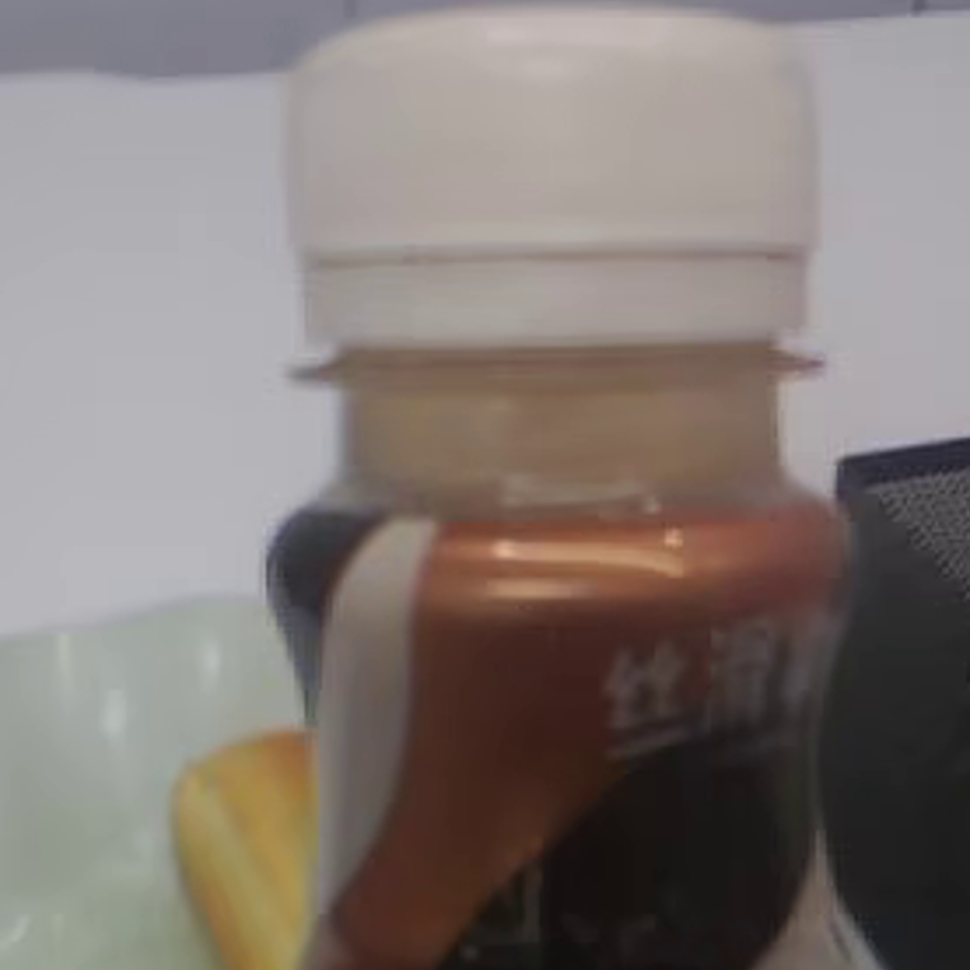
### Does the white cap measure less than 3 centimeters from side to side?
yes

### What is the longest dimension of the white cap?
2.8 centimeters

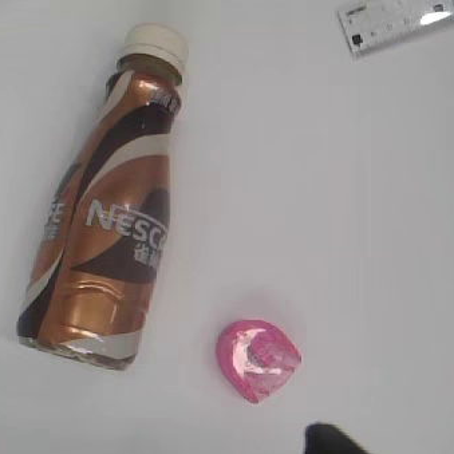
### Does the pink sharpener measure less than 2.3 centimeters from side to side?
no

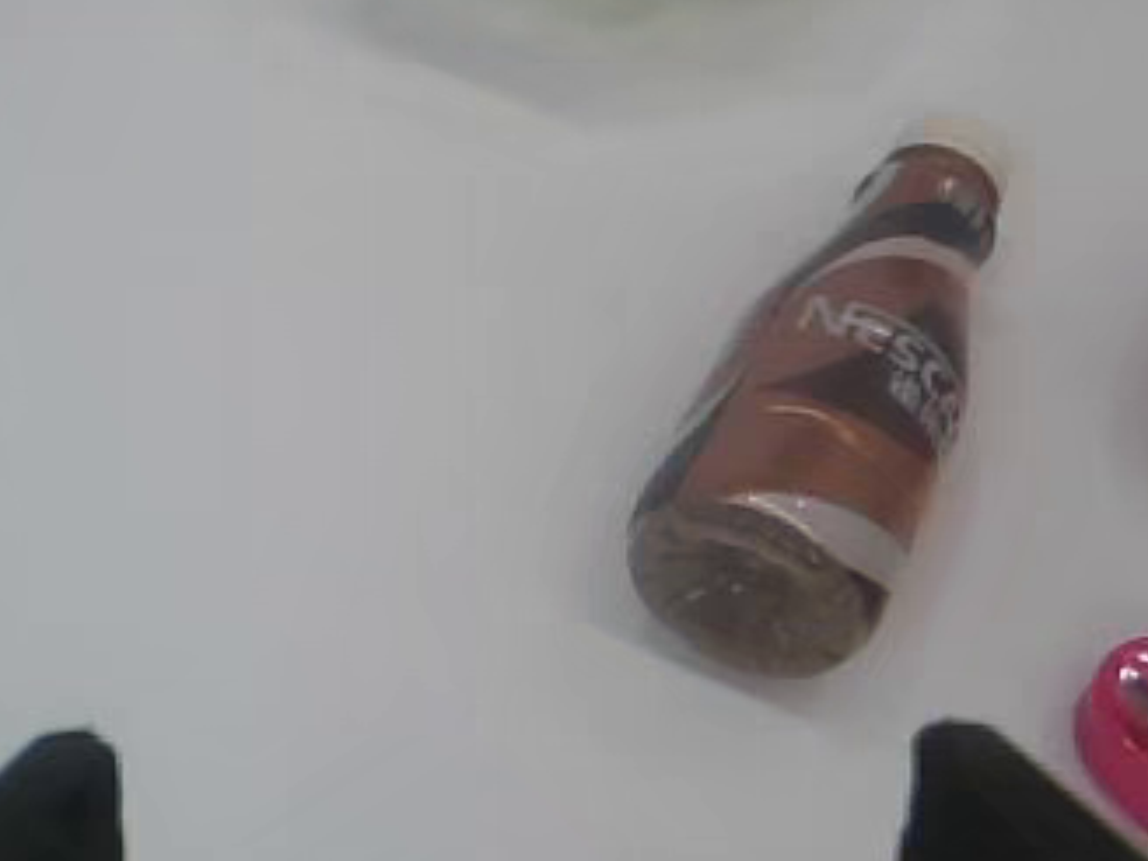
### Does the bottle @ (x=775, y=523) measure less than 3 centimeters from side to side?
no

